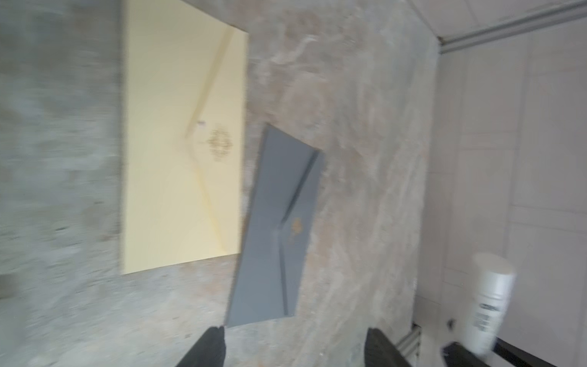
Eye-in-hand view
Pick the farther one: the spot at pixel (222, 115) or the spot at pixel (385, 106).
spot at pixel (385, 106)
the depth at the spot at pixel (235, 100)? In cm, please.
27.2
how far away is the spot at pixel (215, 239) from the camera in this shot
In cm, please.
26.5
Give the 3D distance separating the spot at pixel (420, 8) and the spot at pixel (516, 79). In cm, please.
27.2
